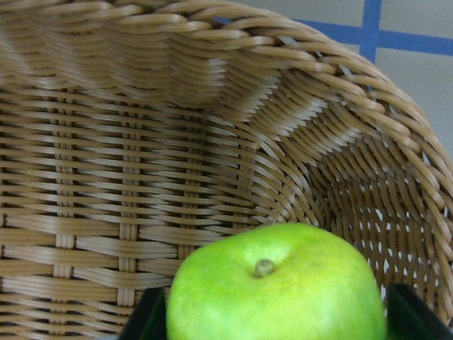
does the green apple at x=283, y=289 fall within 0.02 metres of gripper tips No
